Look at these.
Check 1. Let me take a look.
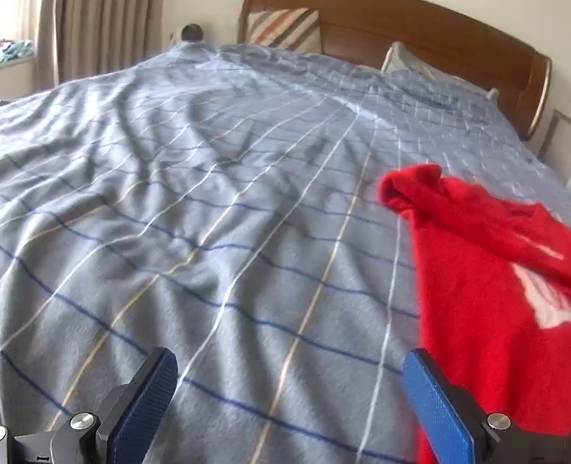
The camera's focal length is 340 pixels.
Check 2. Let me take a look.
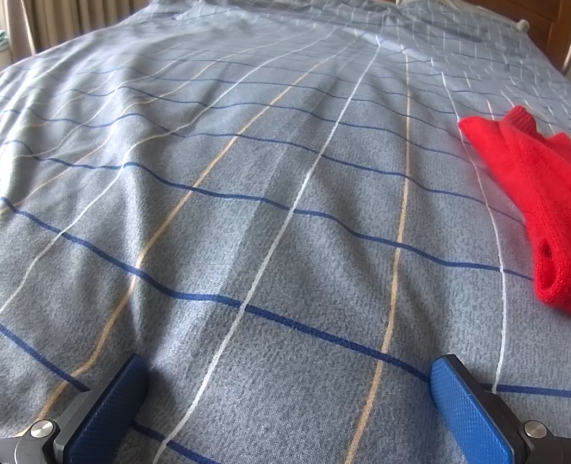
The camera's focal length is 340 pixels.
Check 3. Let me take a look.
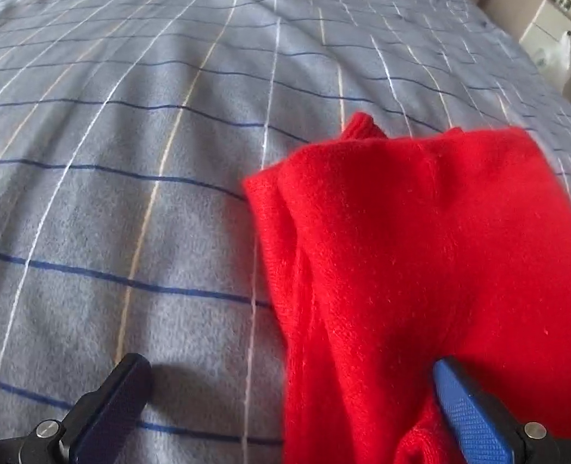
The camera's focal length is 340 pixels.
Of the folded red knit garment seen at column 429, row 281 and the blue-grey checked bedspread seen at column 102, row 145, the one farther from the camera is the blue-grey checked bedspread.
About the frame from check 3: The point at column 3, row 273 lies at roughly 0.099 m from the camera.
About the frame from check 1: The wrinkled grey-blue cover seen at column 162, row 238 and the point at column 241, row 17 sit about 1.883 m from each other.
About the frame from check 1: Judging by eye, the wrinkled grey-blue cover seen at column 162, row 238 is 0.228 m from the camera.
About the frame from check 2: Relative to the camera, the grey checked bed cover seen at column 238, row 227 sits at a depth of 0.127 m.
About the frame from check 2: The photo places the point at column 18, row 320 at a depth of 0.091 m.
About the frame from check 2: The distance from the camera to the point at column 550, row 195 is 0.127 m.
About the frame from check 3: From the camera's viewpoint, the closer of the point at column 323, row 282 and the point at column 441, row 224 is the point at column 323, row 282.
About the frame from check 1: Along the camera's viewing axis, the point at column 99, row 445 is 0.059 m out.
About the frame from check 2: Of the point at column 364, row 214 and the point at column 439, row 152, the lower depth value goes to the point at column 364, row 214.
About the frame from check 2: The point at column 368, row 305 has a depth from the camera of 0.104 m.
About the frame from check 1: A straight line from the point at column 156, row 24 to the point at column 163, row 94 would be 1.911 m long.
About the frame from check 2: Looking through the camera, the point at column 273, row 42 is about 0.441 m away.
